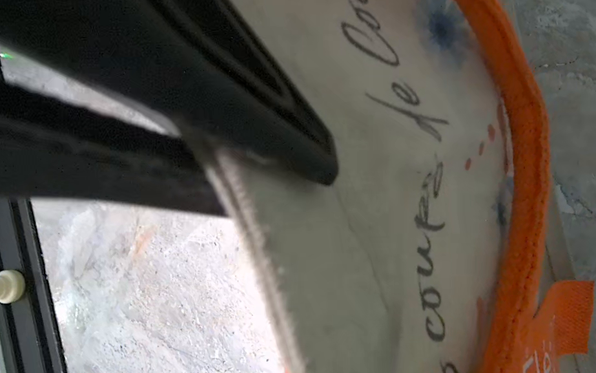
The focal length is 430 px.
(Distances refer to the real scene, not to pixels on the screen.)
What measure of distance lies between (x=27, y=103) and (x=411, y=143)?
0.289ft

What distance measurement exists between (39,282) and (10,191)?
38.8 centimetres

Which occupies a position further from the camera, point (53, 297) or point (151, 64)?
point (53, 297)

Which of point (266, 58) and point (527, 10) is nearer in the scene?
point (266, 58)

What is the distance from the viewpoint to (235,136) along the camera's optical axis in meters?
0.075

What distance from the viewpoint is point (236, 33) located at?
0.074m

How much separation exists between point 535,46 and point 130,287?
0.344m

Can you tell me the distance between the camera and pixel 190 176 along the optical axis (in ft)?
0.260

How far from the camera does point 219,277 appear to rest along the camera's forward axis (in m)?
0.340

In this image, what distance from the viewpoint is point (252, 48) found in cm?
7.6

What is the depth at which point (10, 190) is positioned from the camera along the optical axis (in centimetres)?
6.5

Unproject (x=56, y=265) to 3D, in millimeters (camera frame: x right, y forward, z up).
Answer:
(-200, 399, -62)

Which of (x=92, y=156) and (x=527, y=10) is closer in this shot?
(x=92, y=156)

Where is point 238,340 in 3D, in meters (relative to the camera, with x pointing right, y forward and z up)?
(-0.041, 0.330, -0.105)

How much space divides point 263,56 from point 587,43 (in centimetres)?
26.7

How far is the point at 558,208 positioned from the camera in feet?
0.831

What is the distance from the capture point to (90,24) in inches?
2.23
